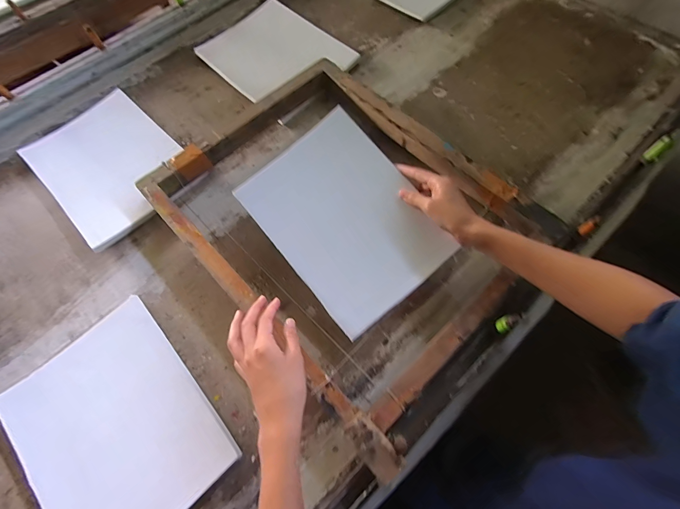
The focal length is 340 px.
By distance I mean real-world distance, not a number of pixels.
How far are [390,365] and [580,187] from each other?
1.382 ft

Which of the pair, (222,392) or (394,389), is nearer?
(394,389)

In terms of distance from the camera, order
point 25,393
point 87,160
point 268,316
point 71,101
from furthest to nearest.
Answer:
1. point 71,101
2. point 87,160
3. point 25,393
4. point 268,316

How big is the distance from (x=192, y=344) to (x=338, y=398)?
0.736 ft

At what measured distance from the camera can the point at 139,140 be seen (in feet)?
1.998

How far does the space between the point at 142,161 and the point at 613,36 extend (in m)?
0.935

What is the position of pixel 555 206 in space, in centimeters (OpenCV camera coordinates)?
(33.8, -7.5, 53.2)

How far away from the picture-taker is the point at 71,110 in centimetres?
67.6

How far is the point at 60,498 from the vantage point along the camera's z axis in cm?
38.9

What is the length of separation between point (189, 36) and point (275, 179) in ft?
1.678

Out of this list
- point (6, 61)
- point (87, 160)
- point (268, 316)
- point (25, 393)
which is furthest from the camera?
point (6, 61)

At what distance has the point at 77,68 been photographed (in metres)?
0.675

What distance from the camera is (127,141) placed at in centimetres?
60.4

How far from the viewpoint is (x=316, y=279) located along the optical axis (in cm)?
46.2

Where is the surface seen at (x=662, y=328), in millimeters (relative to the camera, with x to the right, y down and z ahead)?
(278, 63, 293)

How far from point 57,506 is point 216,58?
29.62 inches

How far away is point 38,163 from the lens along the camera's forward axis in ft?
1.895

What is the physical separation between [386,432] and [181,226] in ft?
1.280

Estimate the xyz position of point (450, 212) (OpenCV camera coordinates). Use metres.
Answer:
(0.138, -0.052, 0.423)

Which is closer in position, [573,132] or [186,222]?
[186,222]

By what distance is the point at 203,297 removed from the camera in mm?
504

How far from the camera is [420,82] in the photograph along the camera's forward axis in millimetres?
654

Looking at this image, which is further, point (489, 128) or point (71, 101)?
point (71, 101)
